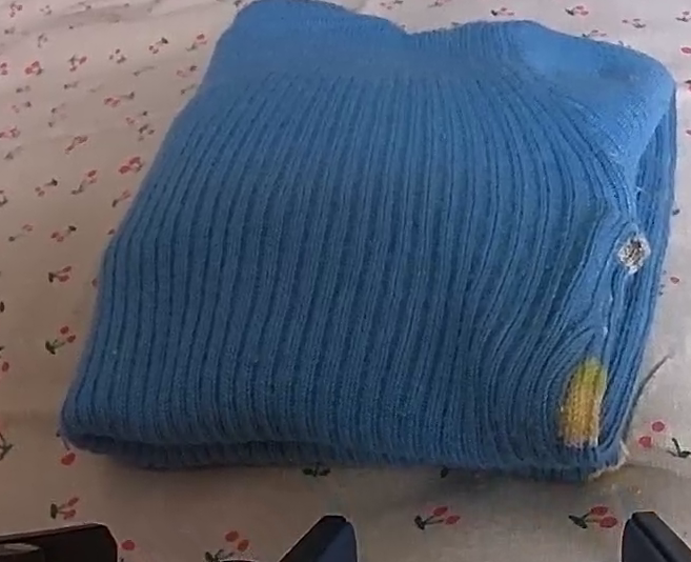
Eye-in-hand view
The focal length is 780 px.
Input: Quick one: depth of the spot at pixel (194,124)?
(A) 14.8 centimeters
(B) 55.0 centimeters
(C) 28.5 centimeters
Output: (C) 28.5 centimeters
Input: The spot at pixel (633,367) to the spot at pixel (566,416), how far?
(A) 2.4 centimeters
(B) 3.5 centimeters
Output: (B) 3.5 centimeters
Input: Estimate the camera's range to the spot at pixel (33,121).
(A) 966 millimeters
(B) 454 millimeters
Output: (B) 454 millimeters
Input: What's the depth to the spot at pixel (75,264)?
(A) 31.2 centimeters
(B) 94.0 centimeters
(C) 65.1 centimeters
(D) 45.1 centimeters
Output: (A) 31.2 centimeters
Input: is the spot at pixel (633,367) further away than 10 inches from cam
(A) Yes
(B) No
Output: (B) No
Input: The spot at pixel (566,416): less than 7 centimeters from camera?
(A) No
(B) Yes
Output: (A) No
